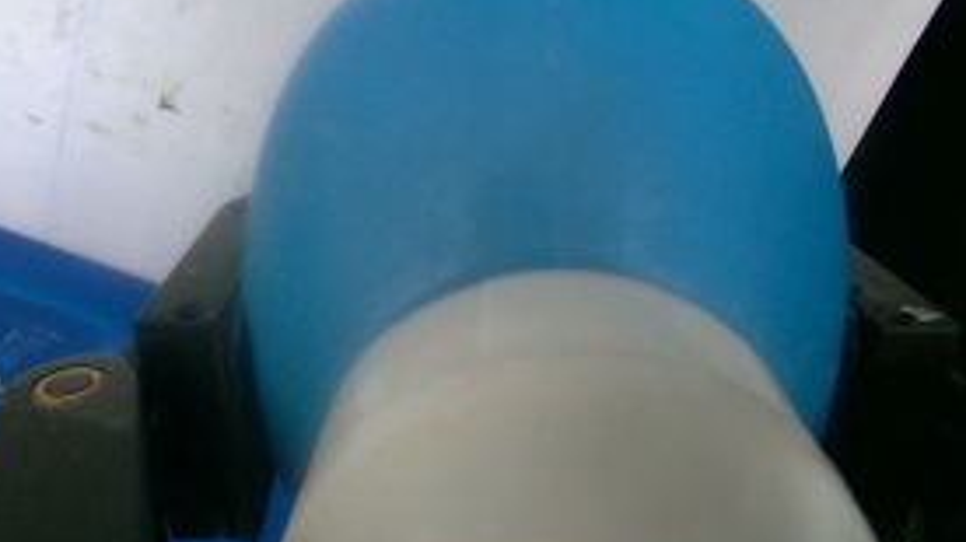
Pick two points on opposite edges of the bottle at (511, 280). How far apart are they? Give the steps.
Real size ≈ 6.4 cm
Edges: (245, 305), (845, 251)
Apparent size = sqrt((845 - 245)^2 + (305 - 251)^2) = 602 px
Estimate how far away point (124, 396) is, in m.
0.072
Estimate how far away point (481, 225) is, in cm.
7.1
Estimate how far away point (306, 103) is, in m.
0.082
